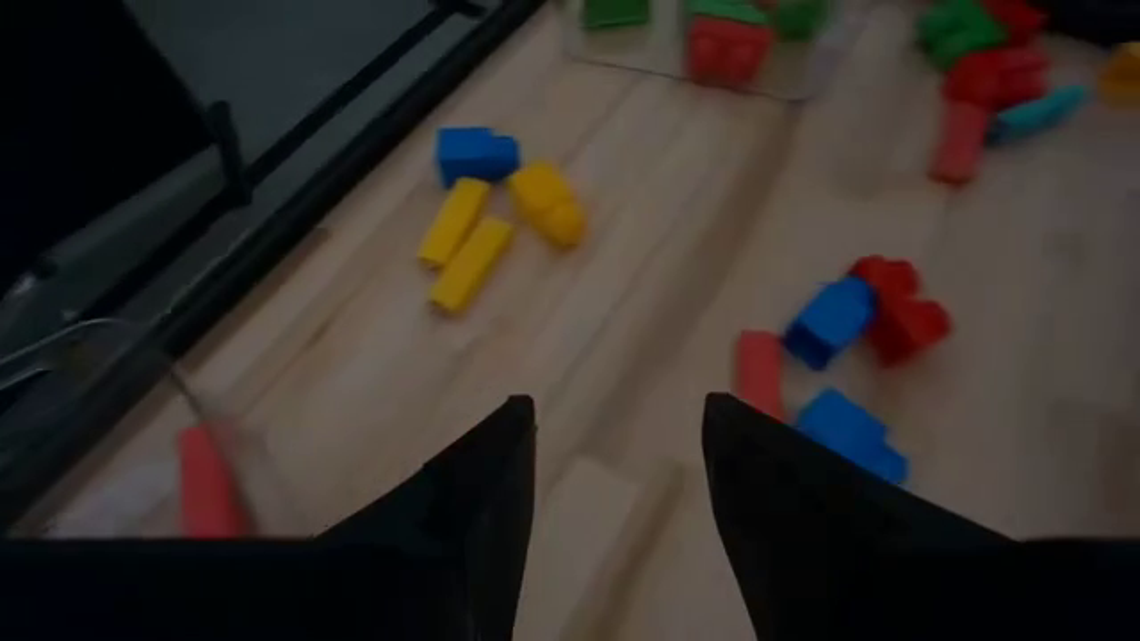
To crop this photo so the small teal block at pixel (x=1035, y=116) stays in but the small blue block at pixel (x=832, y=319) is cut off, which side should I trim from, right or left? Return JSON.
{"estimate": "left"}
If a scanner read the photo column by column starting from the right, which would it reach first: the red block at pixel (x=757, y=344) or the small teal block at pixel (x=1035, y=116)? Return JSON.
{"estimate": "the small teal block"}
